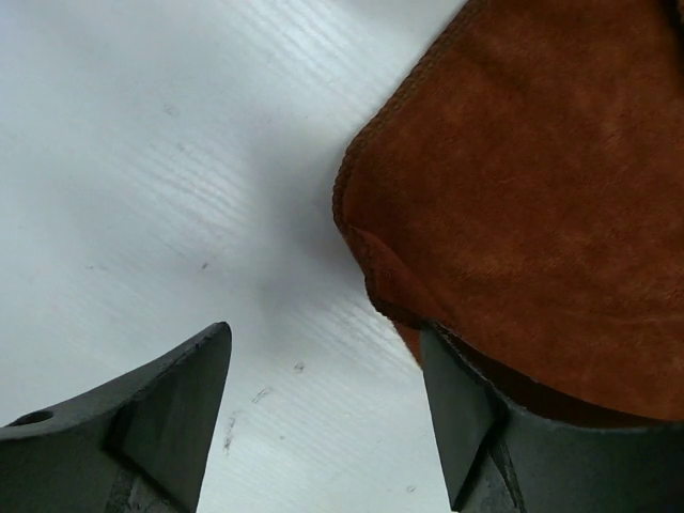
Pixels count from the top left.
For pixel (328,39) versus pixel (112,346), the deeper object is pixel (112,346).
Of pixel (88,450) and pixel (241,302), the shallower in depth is pixel (88,450).
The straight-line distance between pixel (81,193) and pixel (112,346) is 6.7 centimeters.
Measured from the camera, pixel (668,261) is 18.1 centimeters away.
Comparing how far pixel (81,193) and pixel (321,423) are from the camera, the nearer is pixel (81,193).
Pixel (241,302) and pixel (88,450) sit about 11.4 centimeters from each other.
